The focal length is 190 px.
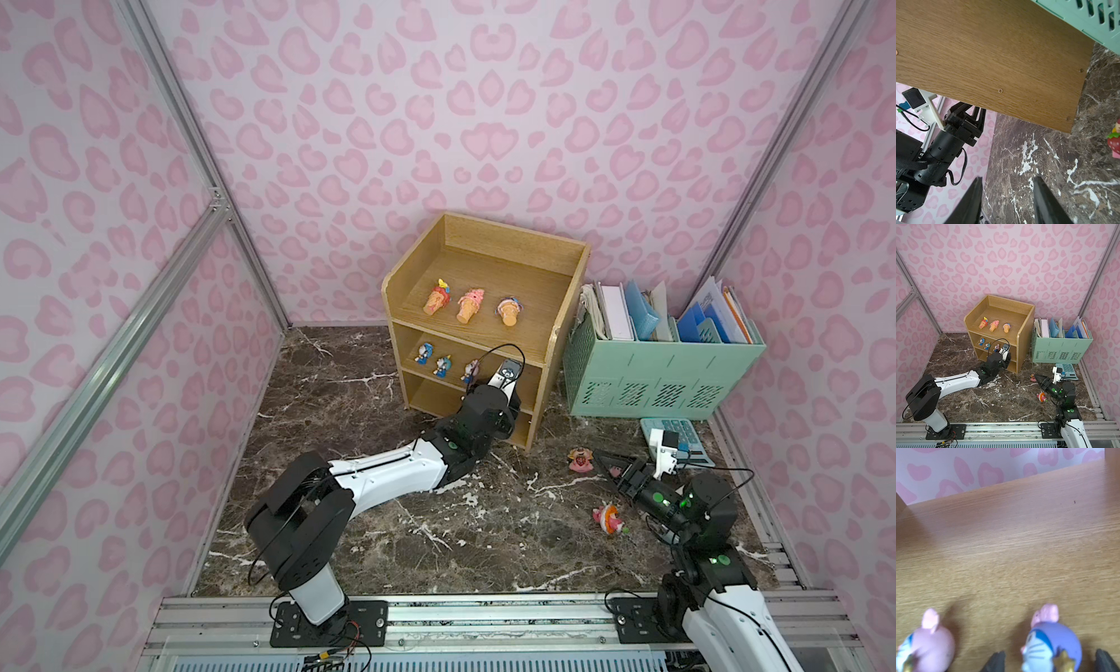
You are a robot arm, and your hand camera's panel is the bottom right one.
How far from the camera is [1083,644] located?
0.105 meters

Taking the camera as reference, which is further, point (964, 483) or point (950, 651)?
point (964, 483)

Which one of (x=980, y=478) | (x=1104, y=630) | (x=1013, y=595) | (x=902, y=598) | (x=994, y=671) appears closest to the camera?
(x=994, y=671)

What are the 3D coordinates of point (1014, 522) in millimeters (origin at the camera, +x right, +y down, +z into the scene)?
(8, -37, 204)

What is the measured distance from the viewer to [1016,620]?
0.132 metres

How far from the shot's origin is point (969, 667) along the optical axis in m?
0.125

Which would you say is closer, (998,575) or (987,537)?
(998,575)

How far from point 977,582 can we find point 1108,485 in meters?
0.163

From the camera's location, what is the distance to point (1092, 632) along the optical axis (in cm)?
10.6

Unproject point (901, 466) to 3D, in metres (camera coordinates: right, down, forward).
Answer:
(-0.188, -0.161, 0.396)

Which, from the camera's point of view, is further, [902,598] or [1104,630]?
[902,598]

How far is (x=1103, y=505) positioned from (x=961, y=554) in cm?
14.5

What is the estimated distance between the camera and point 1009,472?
436 mm

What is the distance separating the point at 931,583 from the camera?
0.622ft

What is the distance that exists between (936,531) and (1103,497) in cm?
19.1

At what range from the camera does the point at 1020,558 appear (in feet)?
0.550

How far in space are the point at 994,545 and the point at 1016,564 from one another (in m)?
0.037

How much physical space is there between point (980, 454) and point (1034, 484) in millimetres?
218

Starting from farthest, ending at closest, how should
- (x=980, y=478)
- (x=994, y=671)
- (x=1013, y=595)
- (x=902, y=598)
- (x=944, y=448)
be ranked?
(x=980, y=478)
(x=944, y=448)
(x=902, y=598)
(x=1013, y=595)
(x=994, y=671)

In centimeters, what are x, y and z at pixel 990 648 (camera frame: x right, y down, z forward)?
(-0.9, 5.2, 12.7)

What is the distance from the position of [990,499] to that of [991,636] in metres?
0.173

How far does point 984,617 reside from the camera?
144 millimetres

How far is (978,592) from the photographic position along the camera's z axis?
0.530ft
